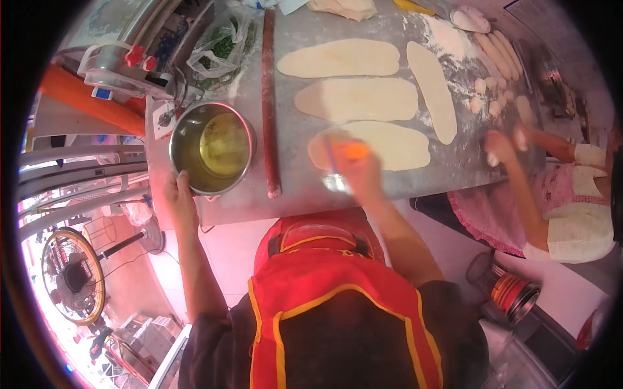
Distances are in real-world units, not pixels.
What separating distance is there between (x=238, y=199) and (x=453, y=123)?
2.137 ft

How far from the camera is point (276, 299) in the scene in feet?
0.654

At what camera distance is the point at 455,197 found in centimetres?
76.2

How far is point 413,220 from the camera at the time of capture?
1453 mm

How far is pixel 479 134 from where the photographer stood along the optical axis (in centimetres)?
48.8

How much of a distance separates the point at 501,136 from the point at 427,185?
0.308m

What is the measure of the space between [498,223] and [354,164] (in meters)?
0.643

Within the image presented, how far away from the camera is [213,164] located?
14.35 inches

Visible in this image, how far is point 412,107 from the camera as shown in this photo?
1.512 feet

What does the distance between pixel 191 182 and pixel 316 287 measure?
0.333 meters

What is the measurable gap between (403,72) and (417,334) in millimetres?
580

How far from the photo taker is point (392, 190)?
1.662ft

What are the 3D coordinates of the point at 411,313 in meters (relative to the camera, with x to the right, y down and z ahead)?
(0.102, 0.136, 0.188)

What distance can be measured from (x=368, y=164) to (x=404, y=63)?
0.366m

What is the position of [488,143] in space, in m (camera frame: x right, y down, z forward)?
(0.516, -0.170, 0.452)

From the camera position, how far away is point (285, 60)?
1.373ft

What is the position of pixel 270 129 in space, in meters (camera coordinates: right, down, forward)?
(-0.124, -0.157, 0.434)

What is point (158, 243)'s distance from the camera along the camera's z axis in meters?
1.188
